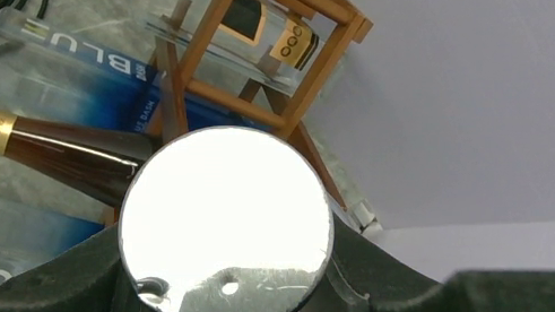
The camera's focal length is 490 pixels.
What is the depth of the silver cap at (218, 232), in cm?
7.9
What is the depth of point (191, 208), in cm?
7.8
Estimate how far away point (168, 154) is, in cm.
8.2
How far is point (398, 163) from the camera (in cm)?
59.7
